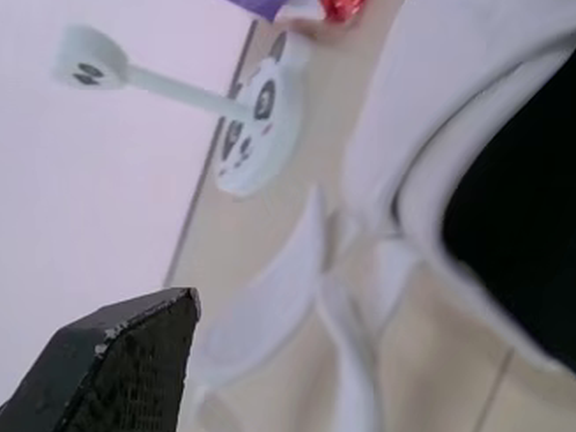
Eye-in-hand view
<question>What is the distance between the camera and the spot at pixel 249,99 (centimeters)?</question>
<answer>47.5 cm</answer>
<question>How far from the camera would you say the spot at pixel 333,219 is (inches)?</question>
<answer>13.0 in</answer>
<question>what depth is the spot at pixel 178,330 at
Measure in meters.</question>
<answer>0.095 m</answer>
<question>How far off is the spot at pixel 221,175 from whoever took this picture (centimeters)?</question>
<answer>48.6 cm</answer>
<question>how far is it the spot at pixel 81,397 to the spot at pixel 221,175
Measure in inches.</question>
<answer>16.6 in</answer>
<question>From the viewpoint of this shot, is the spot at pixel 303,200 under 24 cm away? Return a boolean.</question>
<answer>false</answer>
